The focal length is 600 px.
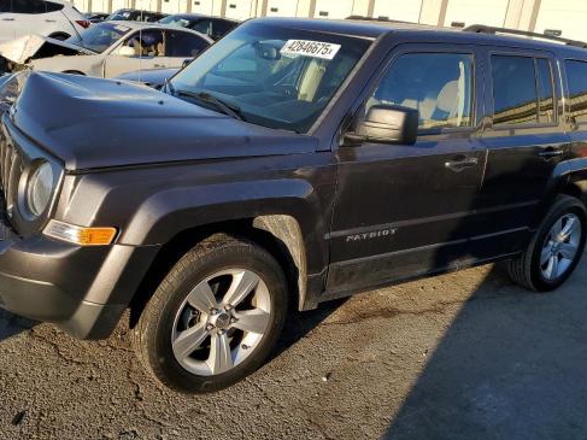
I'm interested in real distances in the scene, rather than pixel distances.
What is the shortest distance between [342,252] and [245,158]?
825 millimetres

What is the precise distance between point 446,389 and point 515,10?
1468 centimetres

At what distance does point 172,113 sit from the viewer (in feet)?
9.77

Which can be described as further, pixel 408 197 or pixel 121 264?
pixel 408 197

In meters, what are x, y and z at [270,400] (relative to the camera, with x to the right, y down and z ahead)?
(-0.12, 0.92, 3.08)

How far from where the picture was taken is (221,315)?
2.96 meters

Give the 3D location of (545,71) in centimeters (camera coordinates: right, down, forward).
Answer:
(181, -107, 429)

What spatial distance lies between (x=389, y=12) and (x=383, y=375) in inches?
692

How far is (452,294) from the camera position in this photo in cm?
465

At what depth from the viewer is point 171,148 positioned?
8.62ft

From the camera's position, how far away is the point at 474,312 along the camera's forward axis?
14.4ft

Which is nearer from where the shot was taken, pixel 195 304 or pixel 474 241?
pixel 195 304

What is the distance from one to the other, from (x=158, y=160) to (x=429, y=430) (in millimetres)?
1851

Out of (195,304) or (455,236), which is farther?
(455,236)

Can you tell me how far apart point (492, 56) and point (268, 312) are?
2.24 meters

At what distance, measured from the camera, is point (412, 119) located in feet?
9.75

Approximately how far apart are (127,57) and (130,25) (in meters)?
0.73

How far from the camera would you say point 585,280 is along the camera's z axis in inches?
210

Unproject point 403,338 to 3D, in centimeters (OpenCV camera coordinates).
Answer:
(70, 76, 388)

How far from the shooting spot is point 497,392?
3.42m

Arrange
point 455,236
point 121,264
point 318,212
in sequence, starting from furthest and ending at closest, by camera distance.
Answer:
1. point 455,236
2. point 318,212
3. point 121,264

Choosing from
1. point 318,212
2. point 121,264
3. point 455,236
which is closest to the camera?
point 121,264

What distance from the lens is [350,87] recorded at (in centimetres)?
317
